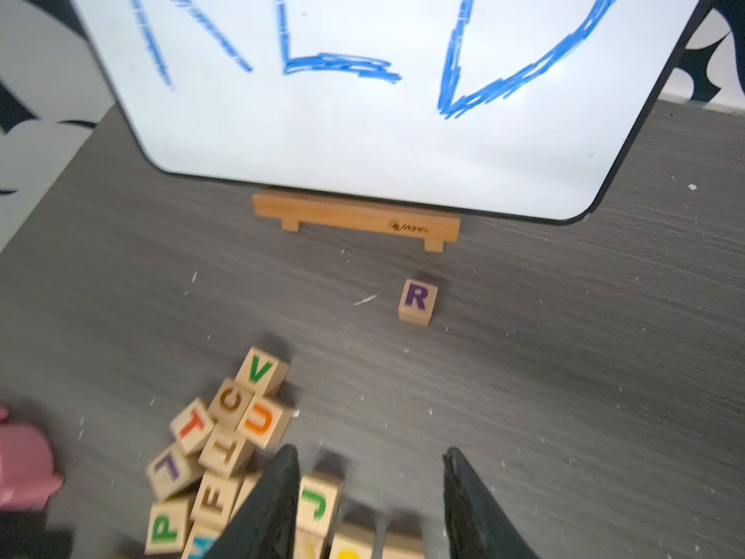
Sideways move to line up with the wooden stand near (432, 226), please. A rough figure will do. right by 4 centimeters
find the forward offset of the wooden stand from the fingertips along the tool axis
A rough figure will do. 20 centimeters
